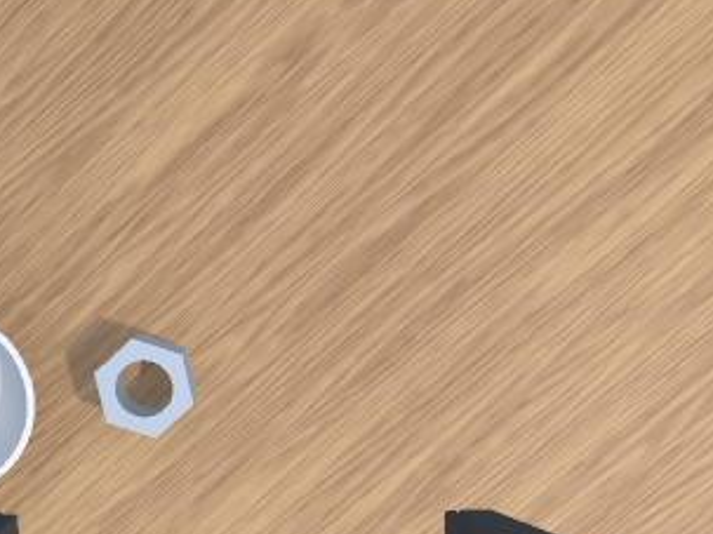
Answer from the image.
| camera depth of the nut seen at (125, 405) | 35.3 centimetres. |
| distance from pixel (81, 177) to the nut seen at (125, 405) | 10.1 centimetres. |
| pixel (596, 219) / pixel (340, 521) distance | 17.8 centimetres. |
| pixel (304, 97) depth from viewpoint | 37.2 centimetres. |
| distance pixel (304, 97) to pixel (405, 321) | 10.7 centimetres. |
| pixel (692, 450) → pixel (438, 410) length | 12.0 centimetres. |
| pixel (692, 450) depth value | 39.3 centimetres. |
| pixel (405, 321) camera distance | 37.9 centimetres. |
